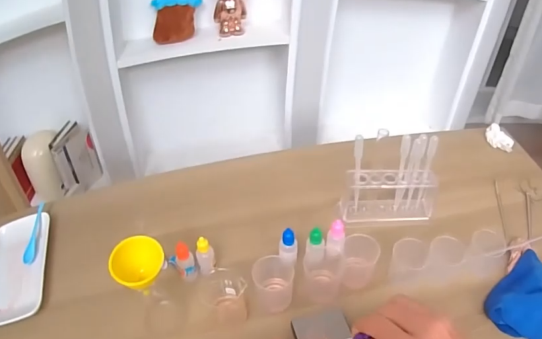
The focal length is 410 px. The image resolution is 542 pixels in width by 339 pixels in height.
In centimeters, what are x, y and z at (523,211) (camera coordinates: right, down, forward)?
(46.1, 6.5, 64.6)

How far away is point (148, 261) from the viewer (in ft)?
1.414

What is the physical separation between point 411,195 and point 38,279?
2.029 feet

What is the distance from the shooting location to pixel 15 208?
976mm

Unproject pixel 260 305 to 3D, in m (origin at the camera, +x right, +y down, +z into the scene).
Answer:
(-0.018, 0.174, 0.513)

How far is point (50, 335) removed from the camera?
0.487m

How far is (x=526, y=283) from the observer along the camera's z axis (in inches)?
19.90

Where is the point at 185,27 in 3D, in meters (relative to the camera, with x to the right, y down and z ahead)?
(-0.326, -0.508, 1.377)

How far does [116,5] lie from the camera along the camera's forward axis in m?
1.378

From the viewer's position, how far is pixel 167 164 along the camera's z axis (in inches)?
72.83

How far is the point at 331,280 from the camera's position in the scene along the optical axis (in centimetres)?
53.1

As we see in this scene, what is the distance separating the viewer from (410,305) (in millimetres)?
323

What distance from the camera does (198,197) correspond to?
69.1 cm
